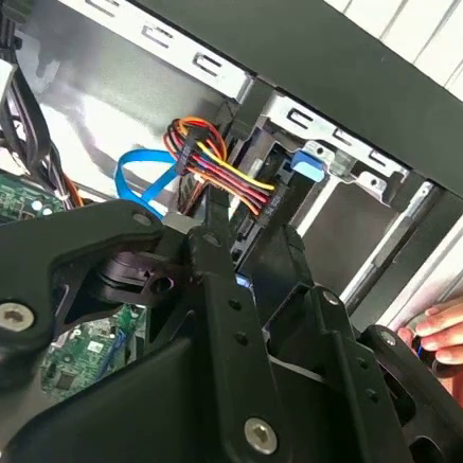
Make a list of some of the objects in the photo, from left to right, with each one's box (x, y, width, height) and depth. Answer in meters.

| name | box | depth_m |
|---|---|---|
| green circuit board | [41, 305, 103, 95] | 0.419 |
| silver metal bracket | [61, 0, 191, 102] | 0.158 |
| multicolored wire bundle | [163, 117, 111, 98] | 0.209 |
| silver metal bracket | [264, 94, 144, 83] | 0.184 |

